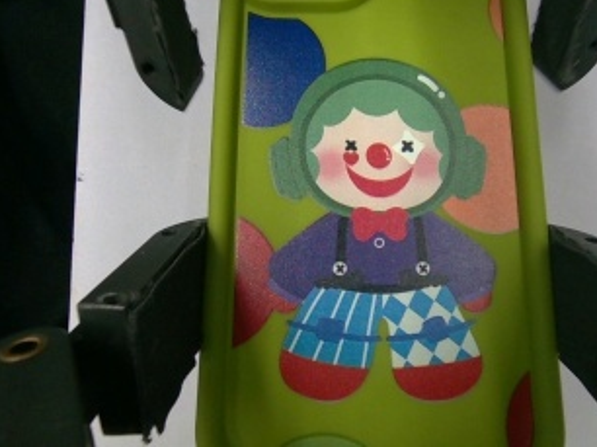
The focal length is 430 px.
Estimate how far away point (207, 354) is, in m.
0.080
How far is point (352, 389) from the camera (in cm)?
7.9
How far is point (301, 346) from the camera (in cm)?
8.0
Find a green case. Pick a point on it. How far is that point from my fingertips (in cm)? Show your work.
Where the fingertips would meet: pixel (365, 237), depth ≈ 11.2 cm
Green case: pixel (379, 346), depth ≈ 8.0 cm
Forward = object depth - fingertip depth = 8.0 - 11.2 = -3.2 cm
Right of the fingertips ≈ 0.0 cm
Down from the fingertips ≈ 1.9 cm
Straight-line distance = sqrt(forward^2 + right^2 + down^2) = sqrt((-3.2)^2 + 0.0^2 + 1.9^2) = 3.7 cm
